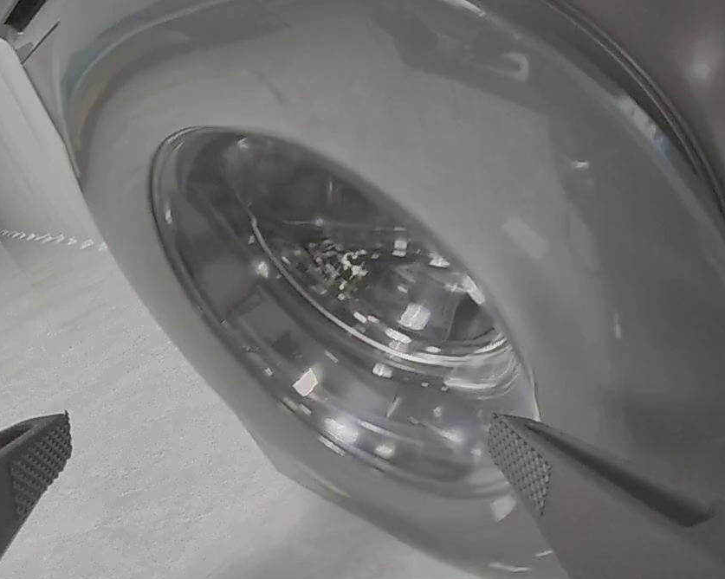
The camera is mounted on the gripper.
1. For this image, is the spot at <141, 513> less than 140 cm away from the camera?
yep
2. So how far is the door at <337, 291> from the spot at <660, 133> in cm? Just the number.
36
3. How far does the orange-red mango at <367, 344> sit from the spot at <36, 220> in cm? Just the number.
can't see any orange-red mango
